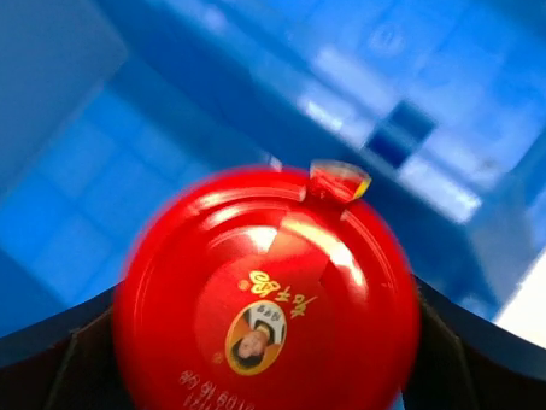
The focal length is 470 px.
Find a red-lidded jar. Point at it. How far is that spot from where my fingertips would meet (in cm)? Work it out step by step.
Where the fingertips would meet: at (276, 275), depth: about 14.9 cm
Red-lidded jar: at (268, 321), depth: about 9.9 cm
Ahead = object depth - fingertip depth = 9.9 - 14.9 = -5.0 cm
Right of the fingertips: about 0.0 cm
Down from the fingertips: about 0.4 cm
Distance = sqrt(ahead^2 + right^2 + down^2) = sqrt((-5.0)^2 + 0.0^2 + 0.4^2) = 5.0 cm
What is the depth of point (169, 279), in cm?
10.2
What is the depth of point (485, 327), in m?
0.09
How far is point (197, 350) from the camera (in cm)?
9.9
